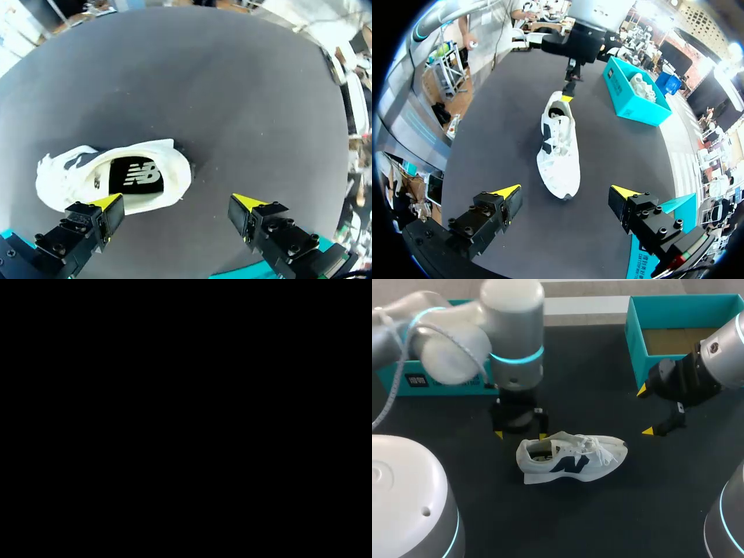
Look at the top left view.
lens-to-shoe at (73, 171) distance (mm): 143
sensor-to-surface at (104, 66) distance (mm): 231
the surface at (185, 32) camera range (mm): 251
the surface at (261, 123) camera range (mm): 255
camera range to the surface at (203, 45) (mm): 252
